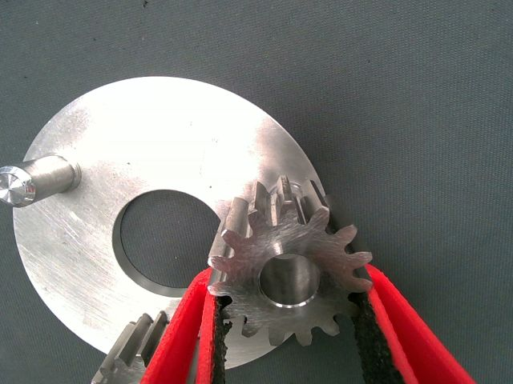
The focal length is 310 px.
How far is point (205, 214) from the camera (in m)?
0.133
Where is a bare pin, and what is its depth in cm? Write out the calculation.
Location: (36, 178)
Edge pixels: (34, 159), (43, 198)
Size in the image = √((43 − 34)² + (198 − 159)²) = 40 px
Actual size ≈ 1.4 cm
Distance = focal length × actual size / size in the image = 310 × 1.4 / 40 = 10.8 cm
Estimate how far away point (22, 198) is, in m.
0.100
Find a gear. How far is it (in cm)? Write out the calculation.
Location: (292, 276)
Edge pixels: (231, 210), (333, 316)
Size in the image = √((333 − 231)² + (316 − 210)²) = 147 px
Actual size ≈ 3.8 cm
Distance = focal length × actual size / size in the image = 310 × 3.8 / 147 = 8.0 cm
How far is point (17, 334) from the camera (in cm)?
15.4
